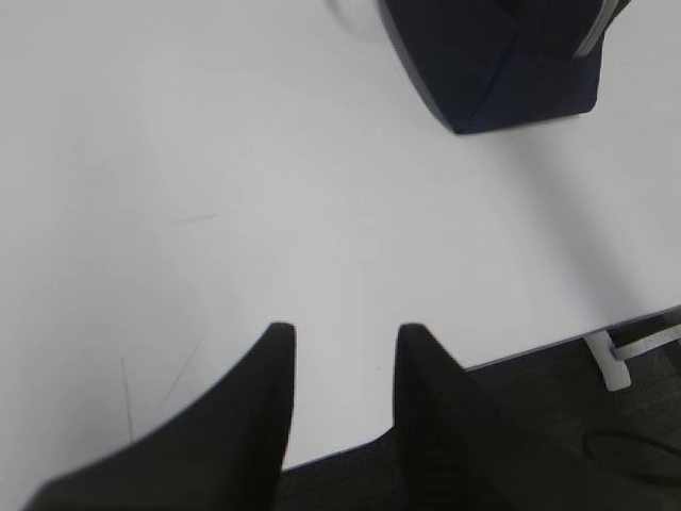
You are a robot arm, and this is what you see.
Prompt: Can you tell how far the white frame leg at pixel 612,367 is from the camera?
Response: Approximately 45.7 inches.

Prompt: Can you tell how far pixel 418,365 is from the camera?
Response: Approximately 3.8 inches.

Prompt: Can you tell how far pixel 569,459 is from the camera?
Response: Approximately 2.7 inches.

Prompt: Can you tell how far pixel 447,485 is from the camera?
Response: Approximately 3.0 inches.

Prompt: Can you tell how far pixel 427,263 is from the camera?
Response: Approximately 15.0 inches.

